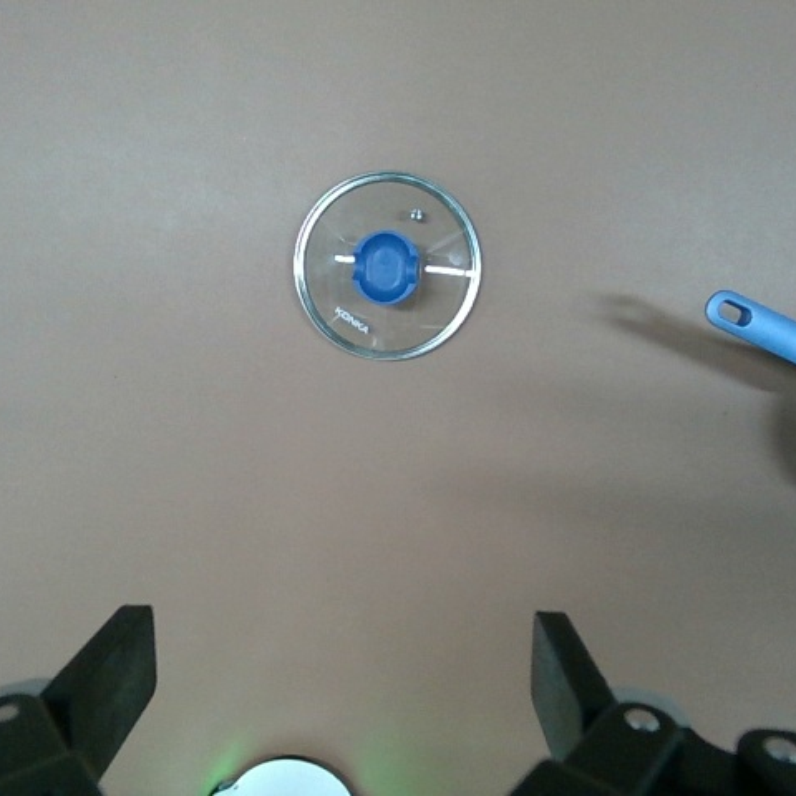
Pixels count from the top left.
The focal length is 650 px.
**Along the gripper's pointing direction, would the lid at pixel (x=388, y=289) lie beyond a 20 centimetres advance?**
yes

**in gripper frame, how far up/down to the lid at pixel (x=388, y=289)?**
up by 12.6 centimetres

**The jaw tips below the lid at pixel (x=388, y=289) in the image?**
yes

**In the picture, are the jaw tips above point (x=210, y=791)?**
yes

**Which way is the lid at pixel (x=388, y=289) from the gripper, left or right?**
right

